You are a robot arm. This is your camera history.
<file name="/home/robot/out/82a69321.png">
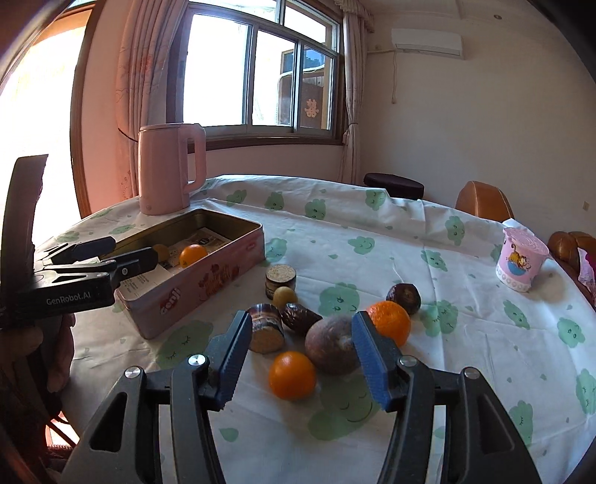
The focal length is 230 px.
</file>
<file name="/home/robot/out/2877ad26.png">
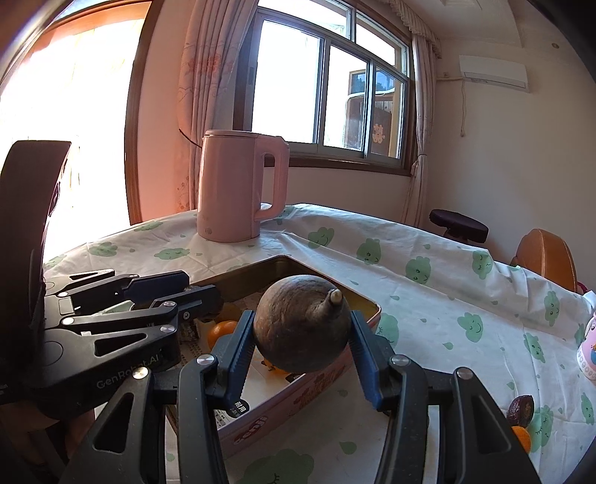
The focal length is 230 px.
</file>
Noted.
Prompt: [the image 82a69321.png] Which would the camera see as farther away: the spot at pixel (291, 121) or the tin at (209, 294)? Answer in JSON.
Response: {"estimate": "spot at pixel (291, 121)"}

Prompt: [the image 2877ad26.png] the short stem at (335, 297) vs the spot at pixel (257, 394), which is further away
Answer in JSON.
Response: {"estimate": "spot at pixel (257, 394)"}

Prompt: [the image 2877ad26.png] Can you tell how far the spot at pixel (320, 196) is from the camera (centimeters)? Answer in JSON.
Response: {"estimate_cm": 151.6}

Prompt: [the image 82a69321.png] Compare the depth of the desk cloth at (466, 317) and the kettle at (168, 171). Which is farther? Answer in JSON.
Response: {"estimate": "kettle"}

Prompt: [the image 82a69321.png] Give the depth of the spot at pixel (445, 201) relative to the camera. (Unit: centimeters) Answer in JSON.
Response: {"estimate_cm": 203.2}

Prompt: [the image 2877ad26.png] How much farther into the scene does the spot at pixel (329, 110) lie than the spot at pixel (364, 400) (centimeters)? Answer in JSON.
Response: {"estimate_cm": 122.5}

